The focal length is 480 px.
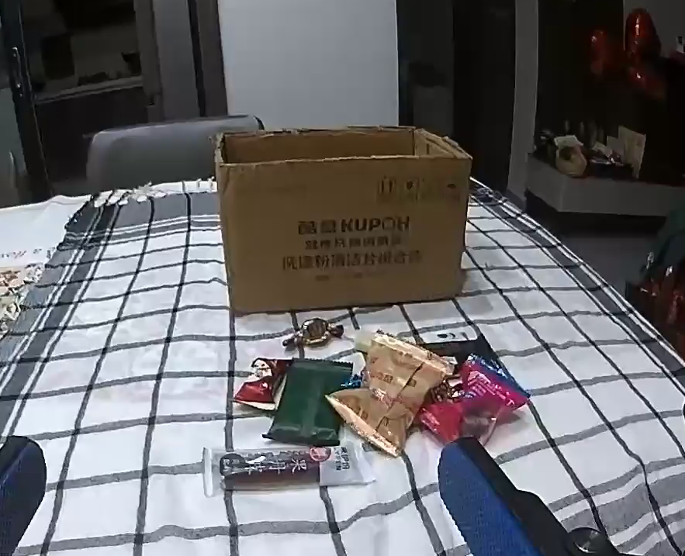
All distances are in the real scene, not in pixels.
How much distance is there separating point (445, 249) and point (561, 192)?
2.177m

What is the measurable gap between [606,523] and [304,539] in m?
0.204

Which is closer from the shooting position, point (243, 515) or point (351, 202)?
point (243, 515)

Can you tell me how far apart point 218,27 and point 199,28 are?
0.061m

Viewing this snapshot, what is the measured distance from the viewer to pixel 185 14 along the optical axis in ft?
4.588

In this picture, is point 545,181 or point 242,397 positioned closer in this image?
point 242,397

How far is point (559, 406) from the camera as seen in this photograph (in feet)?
1.167

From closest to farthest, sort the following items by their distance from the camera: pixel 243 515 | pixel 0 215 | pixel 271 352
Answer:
1. pixel 243 515
2. pixel 271 352
3. pixel 0 215

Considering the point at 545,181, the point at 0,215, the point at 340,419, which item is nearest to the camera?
the point at 340,419

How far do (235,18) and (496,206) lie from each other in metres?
1.097

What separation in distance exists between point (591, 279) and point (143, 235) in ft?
1.979

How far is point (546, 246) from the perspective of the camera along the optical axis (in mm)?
622

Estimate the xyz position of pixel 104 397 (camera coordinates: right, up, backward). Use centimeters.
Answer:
(-19.0, -9.7, -34.2)

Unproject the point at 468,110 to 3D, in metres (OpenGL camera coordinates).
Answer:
(1.000, 1.256, -3.394)

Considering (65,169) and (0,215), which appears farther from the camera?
(65,169)

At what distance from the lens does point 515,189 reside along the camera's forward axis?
2868mm

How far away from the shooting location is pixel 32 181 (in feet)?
5.029

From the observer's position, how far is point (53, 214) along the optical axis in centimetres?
72.4

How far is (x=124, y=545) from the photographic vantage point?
22.9 cm

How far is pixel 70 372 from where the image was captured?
36.4 centimetres

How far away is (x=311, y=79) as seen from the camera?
1503 millimetres

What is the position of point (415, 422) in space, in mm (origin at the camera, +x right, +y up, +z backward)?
(55, -102, -331)

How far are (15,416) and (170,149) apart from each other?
0.675m
